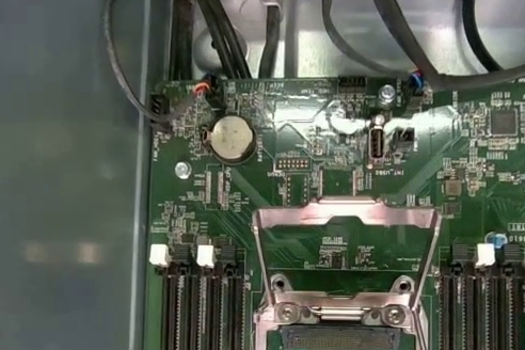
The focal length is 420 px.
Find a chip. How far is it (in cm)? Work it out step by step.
Pixel: (503, 118)
Edge pixels: (490, 122), (516, 122)
Apparent size = 516 - 490 = 26 px
Actual size: about 1.2 cm
Distance = focal length * actual size / apparent size = 420 * 1.2 / 26 = 19.4 cm
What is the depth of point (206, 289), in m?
0.191
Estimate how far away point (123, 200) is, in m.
0.180
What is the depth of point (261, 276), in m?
0.192
